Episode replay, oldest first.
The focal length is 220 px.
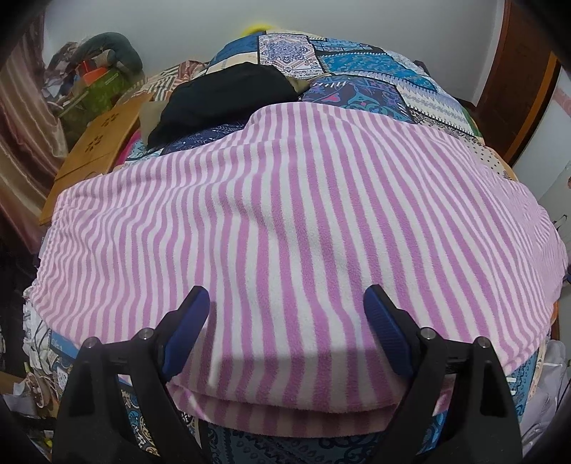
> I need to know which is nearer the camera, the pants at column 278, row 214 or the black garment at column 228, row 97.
pants
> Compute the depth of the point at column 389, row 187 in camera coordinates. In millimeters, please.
149
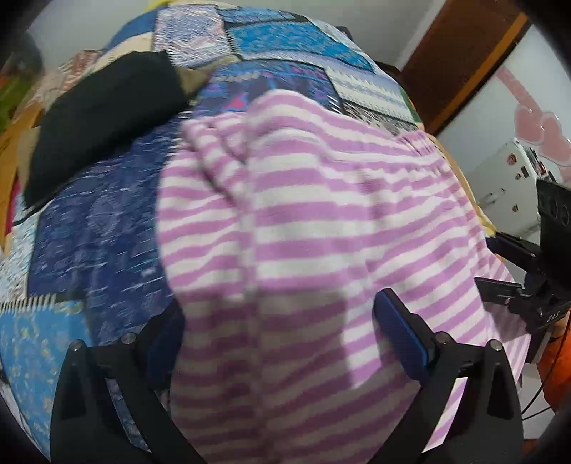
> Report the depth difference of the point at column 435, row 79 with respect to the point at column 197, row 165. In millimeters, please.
1197
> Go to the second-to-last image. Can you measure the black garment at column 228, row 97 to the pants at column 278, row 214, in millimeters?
275
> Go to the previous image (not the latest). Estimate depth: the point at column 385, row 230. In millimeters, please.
131
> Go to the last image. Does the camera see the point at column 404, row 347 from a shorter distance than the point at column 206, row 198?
Yes.
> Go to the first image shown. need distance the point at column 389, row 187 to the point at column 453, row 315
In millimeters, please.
102
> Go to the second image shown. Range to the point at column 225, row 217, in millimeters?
118
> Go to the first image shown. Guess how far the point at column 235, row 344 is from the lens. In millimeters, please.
107
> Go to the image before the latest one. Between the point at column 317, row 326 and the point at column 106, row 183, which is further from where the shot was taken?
point at column 106, row 183
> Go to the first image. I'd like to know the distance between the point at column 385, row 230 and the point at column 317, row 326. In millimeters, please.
74
